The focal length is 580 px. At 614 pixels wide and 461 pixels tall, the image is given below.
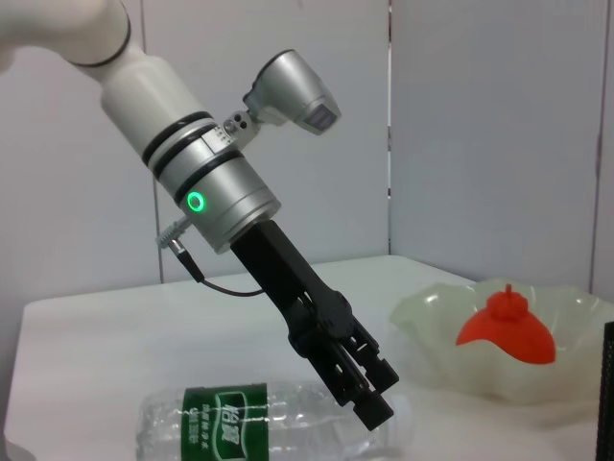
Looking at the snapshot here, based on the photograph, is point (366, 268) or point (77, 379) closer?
point (77, 379)

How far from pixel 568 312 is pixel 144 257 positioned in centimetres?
58.4

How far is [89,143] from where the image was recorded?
2.663ft

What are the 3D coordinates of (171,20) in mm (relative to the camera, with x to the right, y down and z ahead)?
(-200, -297, 823)

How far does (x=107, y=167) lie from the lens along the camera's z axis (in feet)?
2.716

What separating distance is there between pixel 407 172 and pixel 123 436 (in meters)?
0.663

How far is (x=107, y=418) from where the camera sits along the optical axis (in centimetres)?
47.7

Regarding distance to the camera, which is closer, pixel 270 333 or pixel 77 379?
pixel 77 379

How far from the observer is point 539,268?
75.2 cm

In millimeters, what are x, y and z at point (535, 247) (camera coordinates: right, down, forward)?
(286, 20, 753)

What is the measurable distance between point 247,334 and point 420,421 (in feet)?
0.855

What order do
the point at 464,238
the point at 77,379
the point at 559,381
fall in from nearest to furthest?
the point at 559,381, the point at 77,379, the point at 464,238

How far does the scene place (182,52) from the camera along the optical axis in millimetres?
837

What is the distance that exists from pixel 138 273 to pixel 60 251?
0.111 metres

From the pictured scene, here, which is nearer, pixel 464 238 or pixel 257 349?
pixel 257 349

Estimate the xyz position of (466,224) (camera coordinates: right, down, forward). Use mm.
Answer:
(227, -11, 863)

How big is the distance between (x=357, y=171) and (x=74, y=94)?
17.83 inches

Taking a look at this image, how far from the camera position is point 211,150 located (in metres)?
0.393

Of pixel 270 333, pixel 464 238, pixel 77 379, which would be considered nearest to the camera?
pixel 77 379

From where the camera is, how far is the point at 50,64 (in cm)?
77.2

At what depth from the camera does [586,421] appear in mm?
451

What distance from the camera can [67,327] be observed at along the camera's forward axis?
695 mm

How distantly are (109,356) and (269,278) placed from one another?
29.7 centimetres
